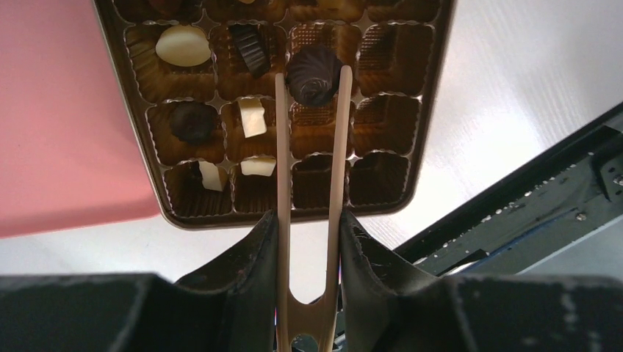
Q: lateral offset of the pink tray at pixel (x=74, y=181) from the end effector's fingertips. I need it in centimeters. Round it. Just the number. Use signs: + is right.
-19
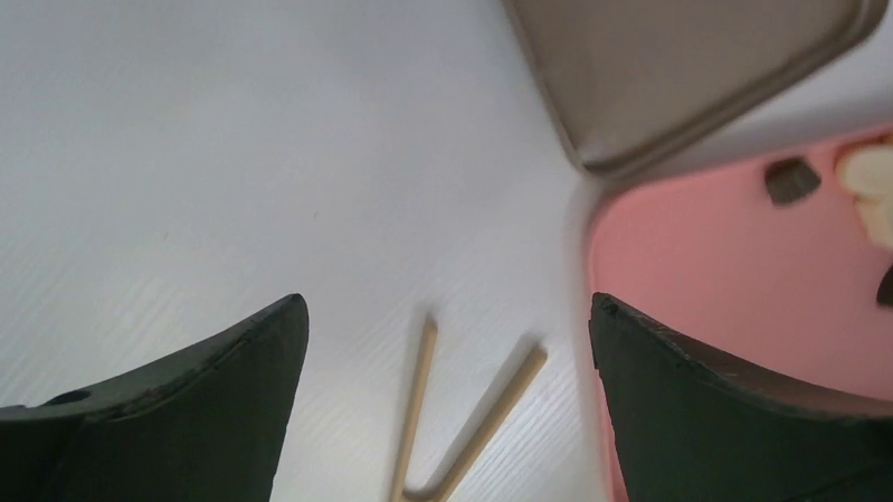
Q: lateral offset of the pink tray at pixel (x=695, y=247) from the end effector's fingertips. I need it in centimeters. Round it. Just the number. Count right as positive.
14
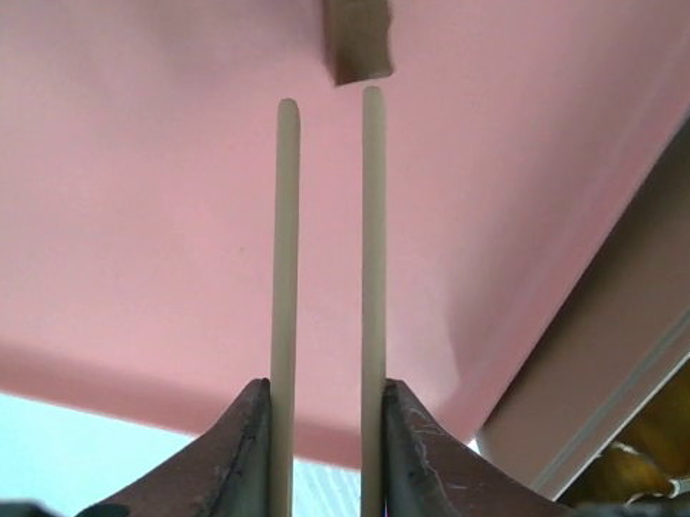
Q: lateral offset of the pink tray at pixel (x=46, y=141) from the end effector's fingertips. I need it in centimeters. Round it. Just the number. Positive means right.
-8
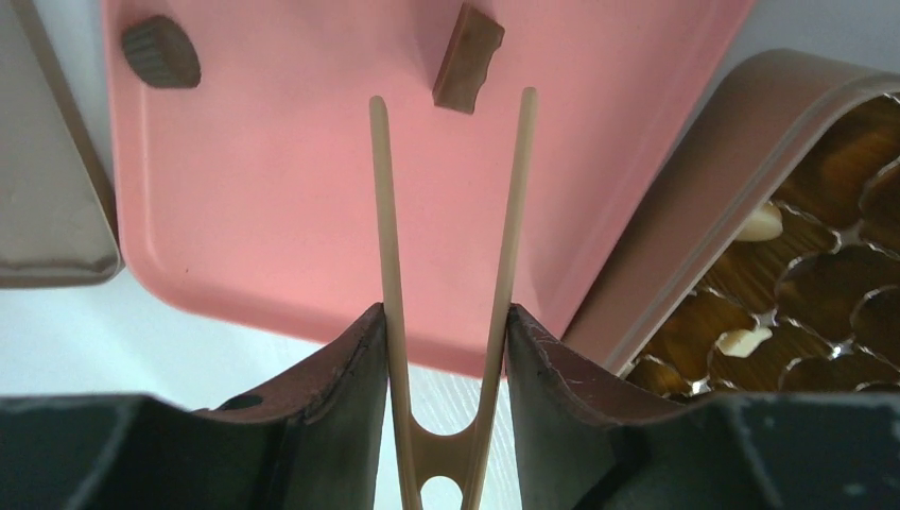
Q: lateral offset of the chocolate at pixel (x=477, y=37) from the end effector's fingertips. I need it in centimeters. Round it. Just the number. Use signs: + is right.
1
